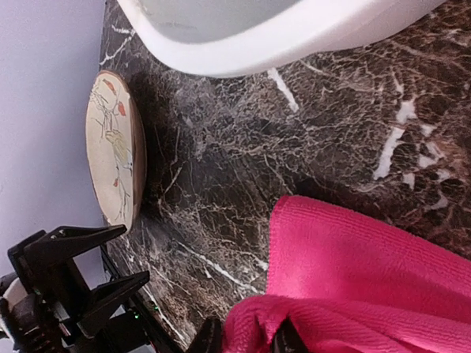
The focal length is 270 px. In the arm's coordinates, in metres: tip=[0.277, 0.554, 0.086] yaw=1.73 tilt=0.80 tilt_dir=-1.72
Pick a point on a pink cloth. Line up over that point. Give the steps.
Pink cloth: at (436, 328)
Going straight down, the gripper lands at: (319, 274)
Offset right in the picture ≈ 0.063 m
Offset up in the picture ≈ 0.003 m
Picture right, in the arm's axes = (cos(yaw), sin(yaw)) = (cos(1.73), sin(1.73)) = (-0.159, 0.987)
Picture up, in the arm's axes = (-sin(yaw), cos(yaw)) = (-0.987, -0.159)
Move = offset right × picture right + offset up × picture up = 0.063 × (-0.159, 0.987) + 0.003 × (-0.987, -0.159) = (-0.013, 0.062) m
Target = tip + move = (0.277, 0.554) + (-0.013, 0.062) = (0.264, 0.616) m
Length of the move = √((-0.013)² + 0.062²) = 0.063 m
Lined up already (within 0.02 m)? 0.063 ≥ 0.02, so no
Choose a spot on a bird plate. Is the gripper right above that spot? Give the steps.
Bird plate: at (114, 132)
Going straight down, the gripper lands at: (319, 274)
Offset right in the picture ≈ -0.272 m
Offset up in the picture ≈ 0.073 m
Picture right, in the arm's axes = (cos(yaw), sin(yaw)) = (cos(1.73), sin(1.73)) = (-0.159, 0.987)
Picture up, in the arm's axes = (-sin(yaw), cos(yaw)) = (-0.987, -0.159)
Move = offset right × picture right + offset up × picture up = -0.272 × (-0.159, 0.987) + 0.073 × (-0.987, -0.159) = (-0.029, -0.280) m
Target = tip + move = (0.277, 0.554) + (-0.029, -0.280) = (0.248, 0.274) m
Length of the move = √((-0.029)² + (-0.280)²) = 0.281 m
Lined up (within 0.02 m)? 0.281 ≥ 0.02, so no
